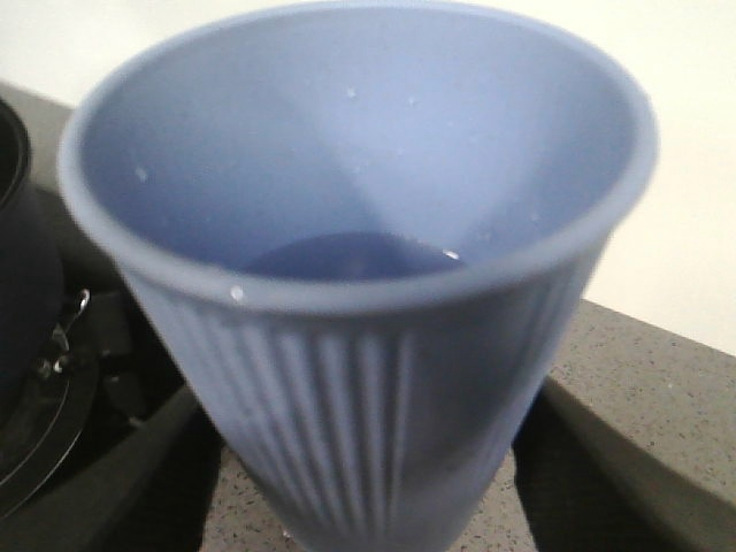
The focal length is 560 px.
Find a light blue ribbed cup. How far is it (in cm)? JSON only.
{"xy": [476, 132], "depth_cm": 11.4}
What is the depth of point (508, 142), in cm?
10.9
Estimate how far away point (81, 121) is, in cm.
8.1
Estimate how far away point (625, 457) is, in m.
0.08
